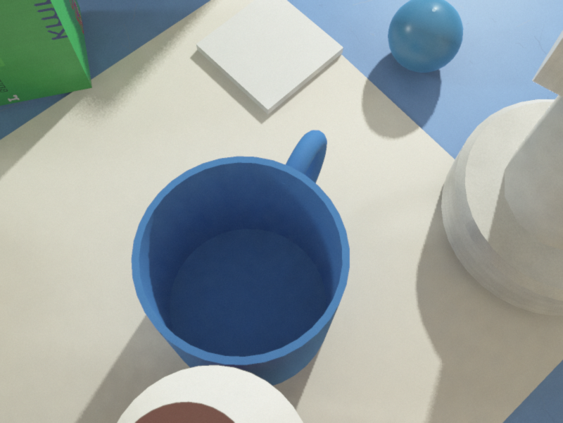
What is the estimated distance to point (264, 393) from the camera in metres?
0.18

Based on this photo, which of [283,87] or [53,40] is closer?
[53,40]

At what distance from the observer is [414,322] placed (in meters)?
0.32

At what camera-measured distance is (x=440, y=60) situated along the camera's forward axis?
35.3 cm

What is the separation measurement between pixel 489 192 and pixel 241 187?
12.4cm

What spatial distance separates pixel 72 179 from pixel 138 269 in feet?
0.42

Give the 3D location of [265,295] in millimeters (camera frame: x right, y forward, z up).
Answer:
(-8, 320, -43)

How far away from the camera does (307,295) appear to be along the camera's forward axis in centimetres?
32.0

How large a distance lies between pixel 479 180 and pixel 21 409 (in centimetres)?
25.1

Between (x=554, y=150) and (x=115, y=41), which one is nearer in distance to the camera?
(x=554, y=150)

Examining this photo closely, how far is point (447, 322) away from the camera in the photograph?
0.32 m

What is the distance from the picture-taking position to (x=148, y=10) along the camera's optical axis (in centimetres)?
39.4

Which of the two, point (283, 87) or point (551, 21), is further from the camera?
point (551, 21)

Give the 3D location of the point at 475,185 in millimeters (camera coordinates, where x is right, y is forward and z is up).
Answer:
(97, 311, 13)

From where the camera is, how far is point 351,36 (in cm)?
38.9

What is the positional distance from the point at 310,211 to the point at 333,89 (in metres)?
0.12

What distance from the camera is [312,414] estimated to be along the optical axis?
0.30 m
